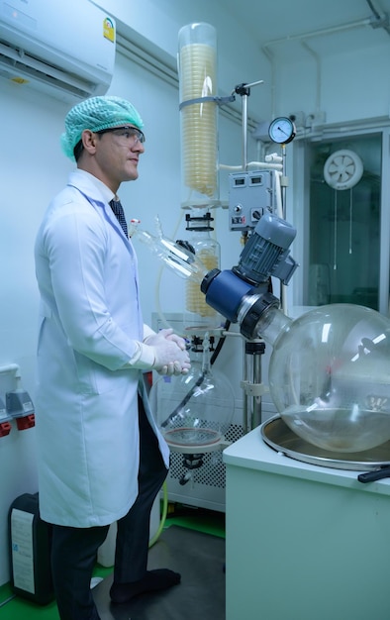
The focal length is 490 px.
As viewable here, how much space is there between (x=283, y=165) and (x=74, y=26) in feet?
3.06

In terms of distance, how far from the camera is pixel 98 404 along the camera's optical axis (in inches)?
52.2

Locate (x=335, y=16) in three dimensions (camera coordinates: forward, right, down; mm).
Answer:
(3303, 950, -1990)

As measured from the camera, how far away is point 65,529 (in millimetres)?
1380

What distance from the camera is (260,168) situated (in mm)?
1823

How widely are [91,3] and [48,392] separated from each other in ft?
4.96

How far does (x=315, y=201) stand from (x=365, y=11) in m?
1.43

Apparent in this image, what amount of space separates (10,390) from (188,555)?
0.99 m

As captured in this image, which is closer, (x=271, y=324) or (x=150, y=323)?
(x=271, y=324)

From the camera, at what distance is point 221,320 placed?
6.72 feet

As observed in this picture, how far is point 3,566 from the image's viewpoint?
1.79m

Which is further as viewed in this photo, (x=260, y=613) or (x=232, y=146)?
(x=232, y=146)

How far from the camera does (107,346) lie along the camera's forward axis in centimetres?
128

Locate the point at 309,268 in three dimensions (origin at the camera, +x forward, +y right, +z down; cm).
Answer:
(426, 100, -36)

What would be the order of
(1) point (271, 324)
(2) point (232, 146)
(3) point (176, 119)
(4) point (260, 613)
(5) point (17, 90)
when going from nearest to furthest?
(4) point (260, 613) → (1) point (271, 324) → (5) point (17, 90) → (3) point (176, 119) → (2) point (232, 146)

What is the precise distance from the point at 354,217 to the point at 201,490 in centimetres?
277

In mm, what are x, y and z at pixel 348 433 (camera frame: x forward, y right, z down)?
(1088, 344, 275)

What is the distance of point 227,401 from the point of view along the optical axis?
2.06 m

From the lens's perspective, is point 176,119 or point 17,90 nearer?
point 17,90

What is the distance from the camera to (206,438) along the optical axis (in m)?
1.92

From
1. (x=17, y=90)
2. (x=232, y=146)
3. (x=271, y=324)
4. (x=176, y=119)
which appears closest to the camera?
(x=271, y=324)

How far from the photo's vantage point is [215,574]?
187cm

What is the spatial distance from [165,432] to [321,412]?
97cm
